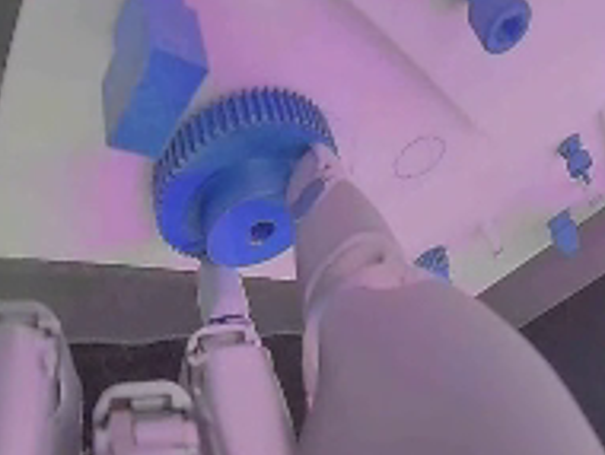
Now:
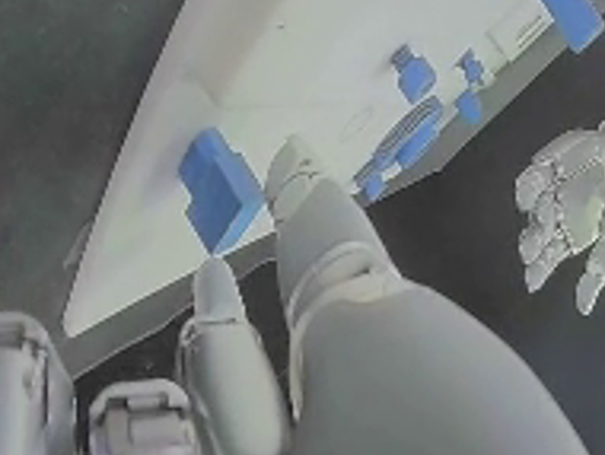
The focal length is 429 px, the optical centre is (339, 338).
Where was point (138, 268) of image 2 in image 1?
[92, 204]
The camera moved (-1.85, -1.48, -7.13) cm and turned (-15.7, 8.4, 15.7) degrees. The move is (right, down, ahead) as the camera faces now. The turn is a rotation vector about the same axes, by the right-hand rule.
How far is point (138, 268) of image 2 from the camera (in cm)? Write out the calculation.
Match in image 1: (92, 204)
Lens distortion: too large to triangulate
Depth ≈ 16.5 cm
